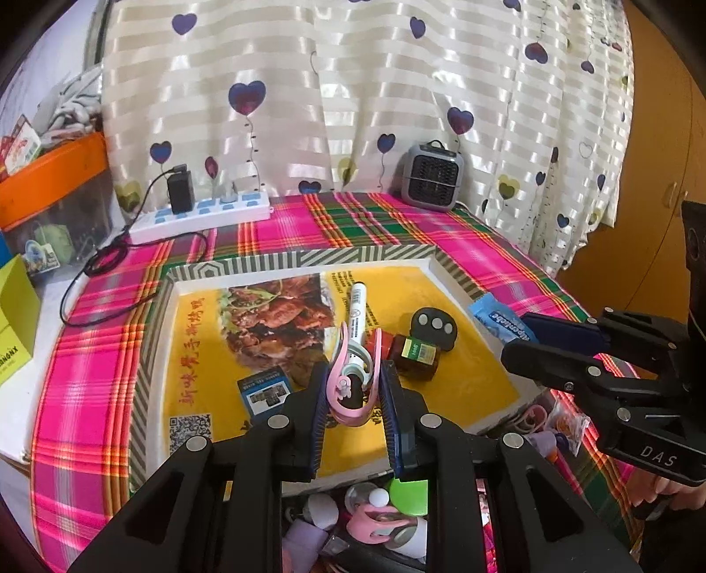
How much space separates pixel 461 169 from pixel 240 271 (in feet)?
1.501

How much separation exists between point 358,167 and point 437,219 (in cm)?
19.0

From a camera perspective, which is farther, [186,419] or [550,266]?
[550,266]

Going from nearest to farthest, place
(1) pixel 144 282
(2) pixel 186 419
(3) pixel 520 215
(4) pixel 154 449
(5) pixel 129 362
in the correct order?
1. (4) pixel 154 449
2. (2) pixel 186 419
3. (5) pixel 129 362
4. (1) pixel 144 282
5. (3) pixel 520 215

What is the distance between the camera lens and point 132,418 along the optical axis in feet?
0.408

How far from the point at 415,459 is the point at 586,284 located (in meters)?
1.144

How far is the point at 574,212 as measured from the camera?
2.116ft

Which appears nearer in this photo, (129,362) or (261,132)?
(129,362)

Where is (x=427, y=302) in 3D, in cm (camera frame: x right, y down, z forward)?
(8.4, 0.3, 29.4)

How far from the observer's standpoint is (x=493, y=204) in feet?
2.209

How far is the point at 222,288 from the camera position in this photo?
27.6 cm

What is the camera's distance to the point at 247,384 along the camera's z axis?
0.579 ft

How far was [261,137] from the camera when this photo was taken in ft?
1.322

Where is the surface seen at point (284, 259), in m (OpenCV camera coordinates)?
(-0.074, -0.043, 0.287)

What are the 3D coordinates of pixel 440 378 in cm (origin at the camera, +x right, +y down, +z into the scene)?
(7.5, 6.8, 21.8)

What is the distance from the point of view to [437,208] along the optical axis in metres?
0.522

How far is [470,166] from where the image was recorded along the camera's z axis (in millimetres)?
539

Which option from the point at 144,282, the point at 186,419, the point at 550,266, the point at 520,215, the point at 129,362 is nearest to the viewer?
the point at 186,419

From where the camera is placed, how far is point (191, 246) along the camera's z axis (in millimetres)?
349

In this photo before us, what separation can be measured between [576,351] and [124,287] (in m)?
0.453

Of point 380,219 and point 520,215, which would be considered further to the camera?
point 520,215

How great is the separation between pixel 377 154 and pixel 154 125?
1.443ft

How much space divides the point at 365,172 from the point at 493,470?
0.556 metres
